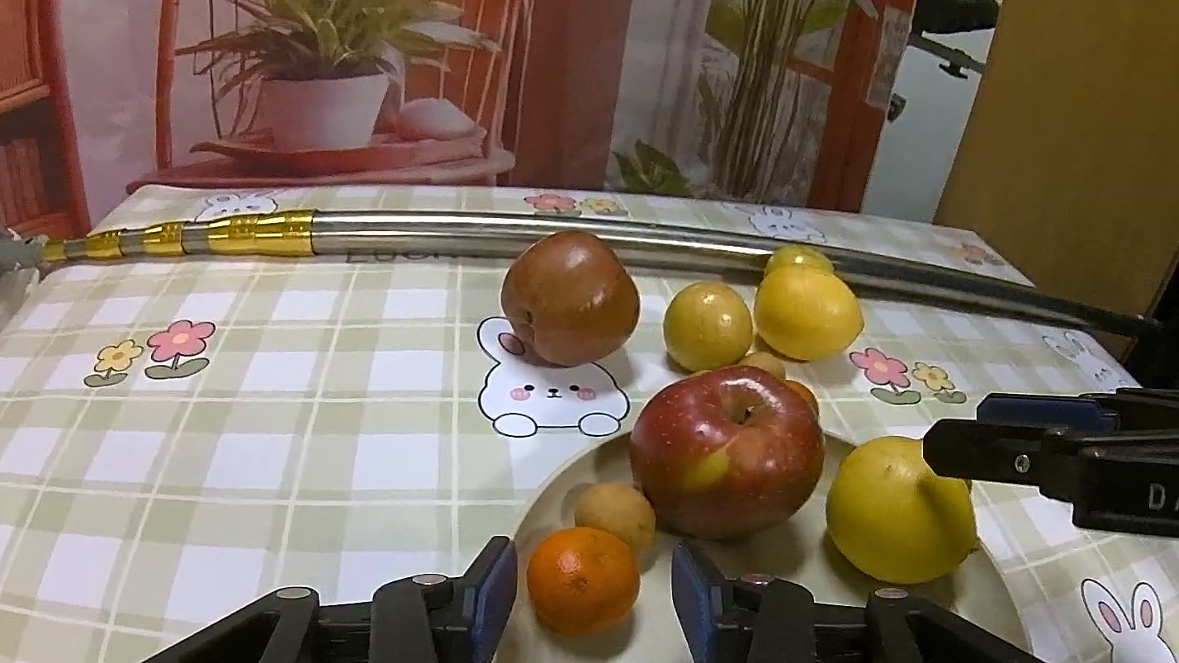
> Before the grasp: does the red apple seen at (724,445) fit within a 40 millimeters grip aperture?
(1) No
(2) Yes
(1)
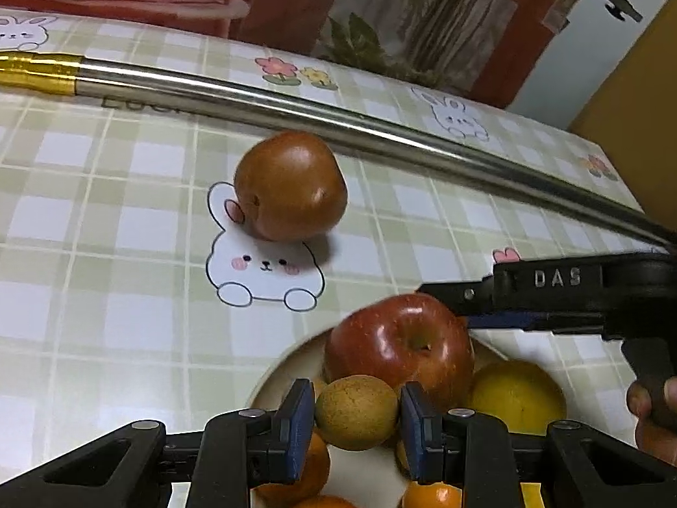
> Before the grasp: does the brown round fruit seen at (289,184) fit within a 33 millimeters grip aperture?
(1) Yes
(2) No
(2)
